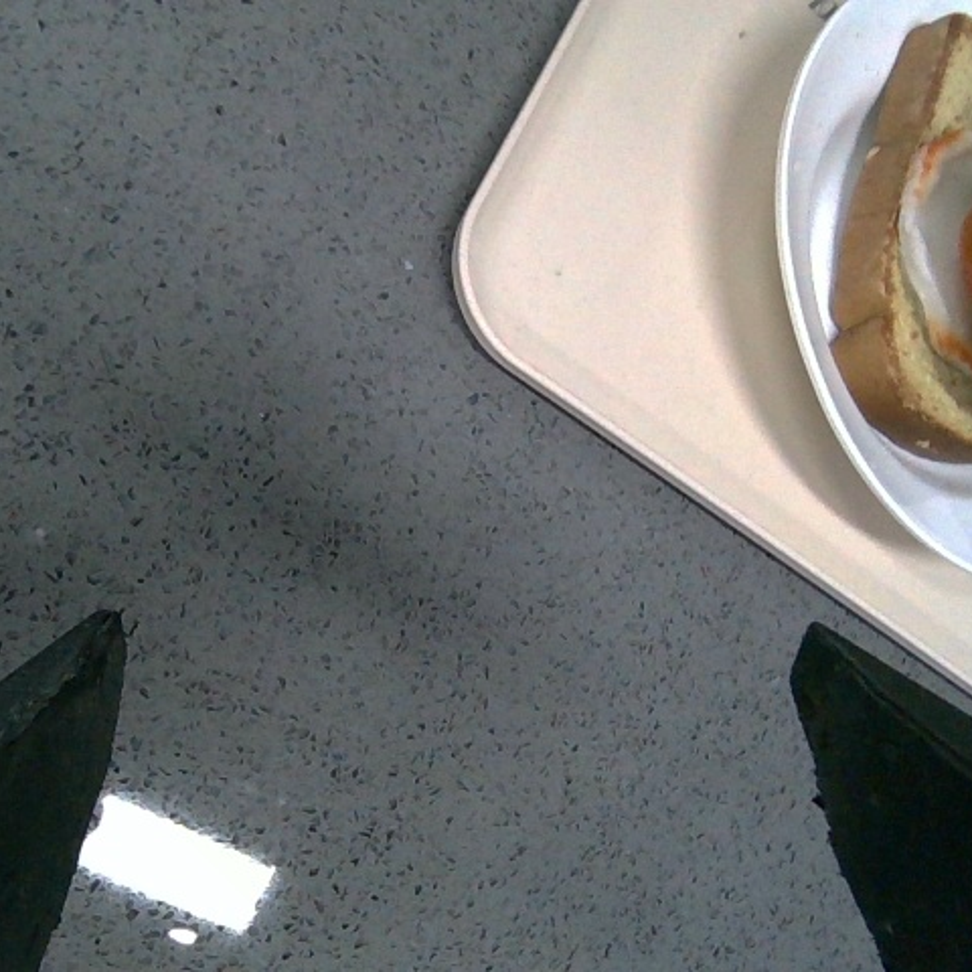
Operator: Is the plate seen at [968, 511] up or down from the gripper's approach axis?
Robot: For pointing at the plate seen at [968, 511], the required vertical shift in the tool frame is down.
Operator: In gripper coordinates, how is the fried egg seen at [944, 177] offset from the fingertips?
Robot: Approximately 0.179 m right, 0.029 m up and 0.206 m forward.
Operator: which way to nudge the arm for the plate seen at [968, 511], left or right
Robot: I'd say right.
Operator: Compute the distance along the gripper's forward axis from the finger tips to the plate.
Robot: Something like 0.169 m.
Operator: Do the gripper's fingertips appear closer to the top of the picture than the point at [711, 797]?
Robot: Yes.
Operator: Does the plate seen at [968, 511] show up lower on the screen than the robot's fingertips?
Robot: No.
